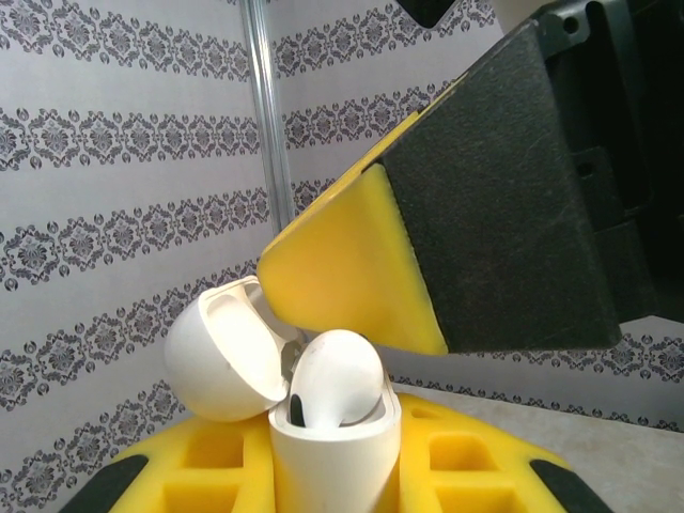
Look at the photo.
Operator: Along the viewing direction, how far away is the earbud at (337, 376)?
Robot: about 6.5cm
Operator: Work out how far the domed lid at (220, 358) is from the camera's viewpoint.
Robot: about 6.1cm
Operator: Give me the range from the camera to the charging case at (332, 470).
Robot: about 5.8cm
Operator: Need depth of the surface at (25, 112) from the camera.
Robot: about 49.1cm
